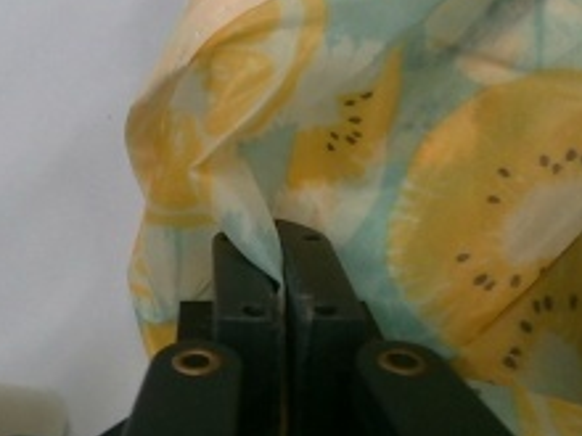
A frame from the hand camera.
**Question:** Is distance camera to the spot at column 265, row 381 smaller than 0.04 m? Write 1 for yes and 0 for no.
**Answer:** 0

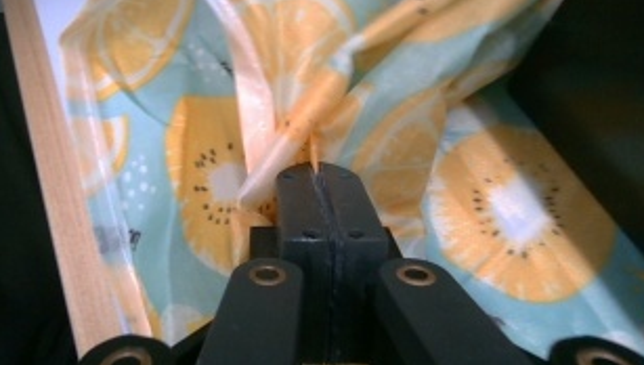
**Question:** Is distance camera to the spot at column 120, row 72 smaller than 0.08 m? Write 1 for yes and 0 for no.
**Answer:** 0

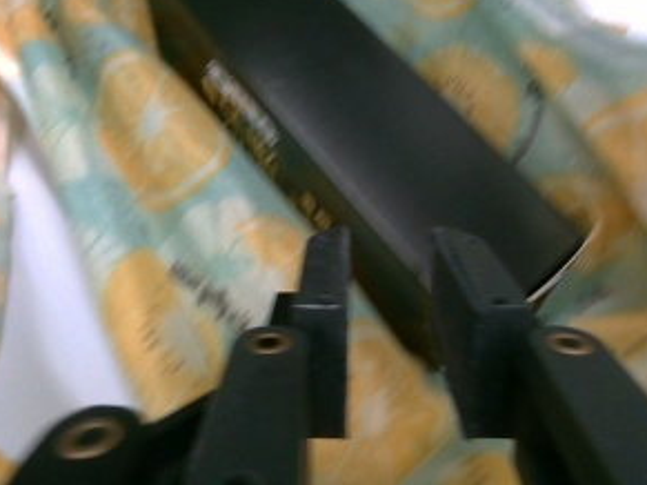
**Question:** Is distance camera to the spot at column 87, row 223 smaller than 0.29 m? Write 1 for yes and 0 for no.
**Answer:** 1

